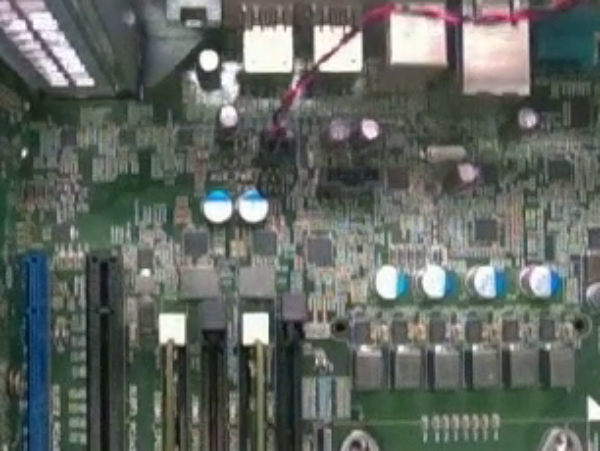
Is the spot at pixel (x=565, y=308) less than 0.54 meters from the camera?
yes
Is the spot at pixel (x=59, y=234) less than 0.11 meters from the camera?
no
Is the spot at pixel (x=148, y=206) less than 0.1 meters from the camera?
no
Is the spot at pixel (x=450, y=44) less than 0.1 meters from the camera?
no
Is the spot at pixel (x=69, y=61) less than 0.1 meters from the camera?
no
Is the spot at pixel (x=232, y=173) less than 0.09 meters from the camera?
no
